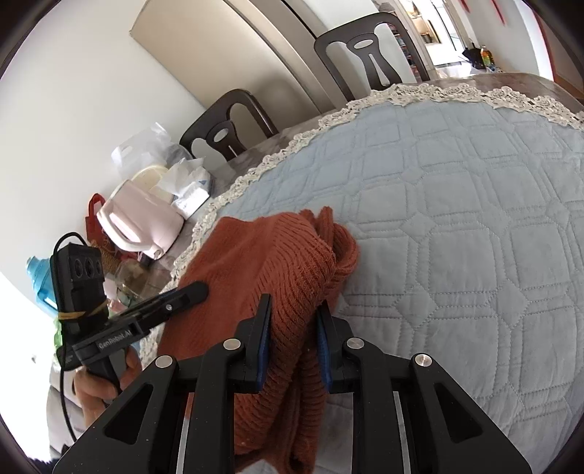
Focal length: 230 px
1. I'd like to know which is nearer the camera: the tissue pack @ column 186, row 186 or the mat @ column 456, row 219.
The mat
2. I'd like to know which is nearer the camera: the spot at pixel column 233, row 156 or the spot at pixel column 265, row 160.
The spot at pixel column 265, row 160
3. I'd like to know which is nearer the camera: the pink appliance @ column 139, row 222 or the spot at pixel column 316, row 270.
The spot at pixel column 316, row 270
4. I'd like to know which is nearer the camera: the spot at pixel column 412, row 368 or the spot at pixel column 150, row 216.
The spot at pixel column 412, row 368
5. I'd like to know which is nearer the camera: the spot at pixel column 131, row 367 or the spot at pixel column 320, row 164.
The spot at pixel column 131, row 367
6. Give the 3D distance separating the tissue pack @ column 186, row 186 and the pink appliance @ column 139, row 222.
Roughly 15.0 cm
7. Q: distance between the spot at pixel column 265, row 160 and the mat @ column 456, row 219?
Roughly 37.5 cm
